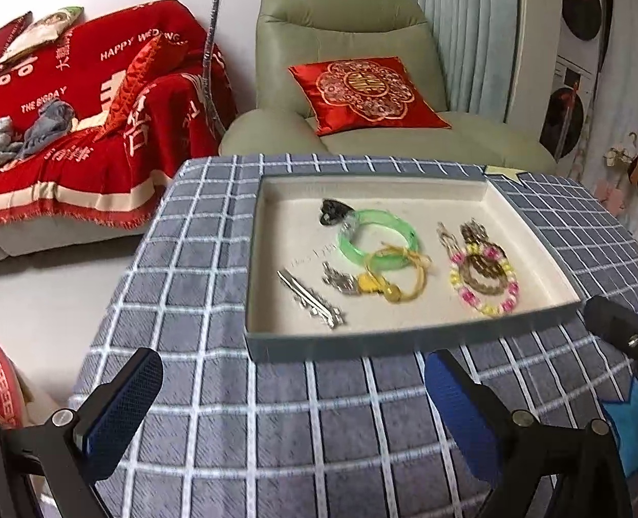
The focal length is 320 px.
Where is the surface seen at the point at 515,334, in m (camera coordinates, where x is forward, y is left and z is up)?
(0.220, -0.164, -0.061)

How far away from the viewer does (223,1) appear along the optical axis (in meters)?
1.120

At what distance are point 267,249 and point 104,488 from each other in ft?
0.785

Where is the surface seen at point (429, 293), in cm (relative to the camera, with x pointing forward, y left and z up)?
(25.4, -9.3, -2.9)

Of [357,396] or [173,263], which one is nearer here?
[357,396]

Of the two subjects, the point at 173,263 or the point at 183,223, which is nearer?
the point at 173,263

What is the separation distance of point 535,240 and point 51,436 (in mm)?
384

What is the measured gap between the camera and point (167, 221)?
315 mm

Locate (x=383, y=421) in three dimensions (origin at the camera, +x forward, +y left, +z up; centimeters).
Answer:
(17.6, -4.2, -10.1)

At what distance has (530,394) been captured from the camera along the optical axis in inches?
7.20

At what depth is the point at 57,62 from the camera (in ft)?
2.877

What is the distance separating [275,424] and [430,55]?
4.678 feet

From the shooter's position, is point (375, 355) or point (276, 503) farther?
point (375, 355)

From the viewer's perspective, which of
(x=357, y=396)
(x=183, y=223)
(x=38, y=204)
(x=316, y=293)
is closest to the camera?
(x=357, y=396)

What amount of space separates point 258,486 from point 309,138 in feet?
2.342

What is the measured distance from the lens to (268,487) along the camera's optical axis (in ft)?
0.468

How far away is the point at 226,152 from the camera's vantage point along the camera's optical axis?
25.29 inches

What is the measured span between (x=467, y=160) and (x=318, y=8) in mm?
840

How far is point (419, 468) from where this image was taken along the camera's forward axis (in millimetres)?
152

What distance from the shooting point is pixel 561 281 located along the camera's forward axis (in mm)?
239

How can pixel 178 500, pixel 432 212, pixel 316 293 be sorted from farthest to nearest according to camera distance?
pixel 432 212 → pixel 316 293 → pixel 178 500

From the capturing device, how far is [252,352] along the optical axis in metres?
0.195

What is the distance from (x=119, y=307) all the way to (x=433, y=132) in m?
0.889
